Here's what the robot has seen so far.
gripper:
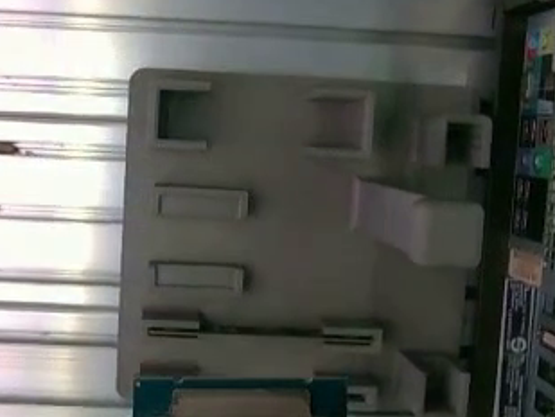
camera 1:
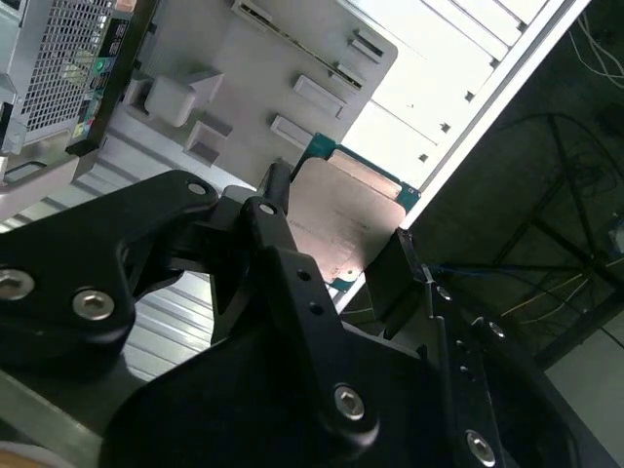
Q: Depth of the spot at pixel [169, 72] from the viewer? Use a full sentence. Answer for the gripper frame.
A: From the look of it, the spot at pixel [169, 72] is 422 millimetres from the camera.
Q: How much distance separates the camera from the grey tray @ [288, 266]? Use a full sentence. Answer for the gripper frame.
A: The grey tray @ [288, 266] has a depth from the camera of 448 millimetres.
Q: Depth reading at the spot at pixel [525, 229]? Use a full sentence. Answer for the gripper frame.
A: The spot at pixel [525, 229] is at a depth of 438 millimetres.
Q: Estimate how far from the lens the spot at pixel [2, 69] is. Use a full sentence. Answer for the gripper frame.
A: The range from the camera to the spot at pixel [2, 69] is 415 millimetres.
